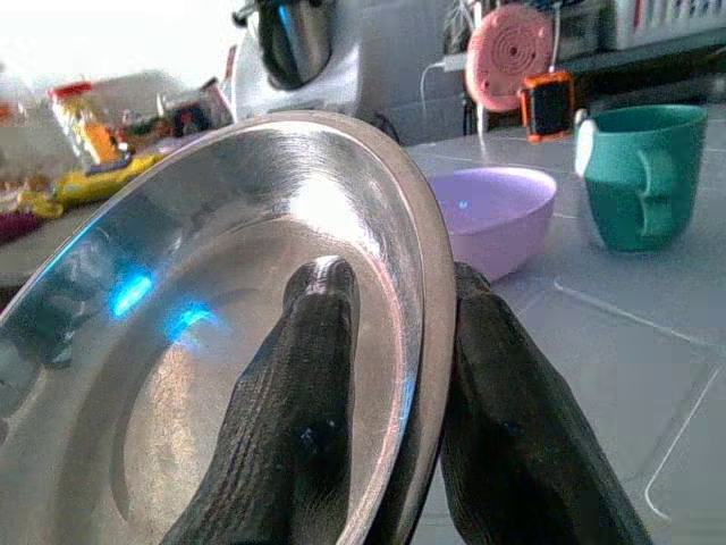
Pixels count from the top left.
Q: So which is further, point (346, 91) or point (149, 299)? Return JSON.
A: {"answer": "point (346, 91)"}
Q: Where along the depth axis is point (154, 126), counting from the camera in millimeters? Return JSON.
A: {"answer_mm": 1060}
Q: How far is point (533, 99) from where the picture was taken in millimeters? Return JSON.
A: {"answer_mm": 633}
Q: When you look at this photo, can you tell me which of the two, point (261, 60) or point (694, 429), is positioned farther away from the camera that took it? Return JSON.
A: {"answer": "point (261, 60)"}
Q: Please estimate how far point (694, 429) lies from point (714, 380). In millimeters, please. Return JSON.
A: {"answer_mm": 37}
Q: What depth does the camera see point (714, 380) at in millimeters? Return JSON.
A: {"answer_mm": 216}
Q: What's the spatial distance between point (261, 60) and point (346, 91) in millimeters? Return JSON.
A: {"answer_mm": 168}
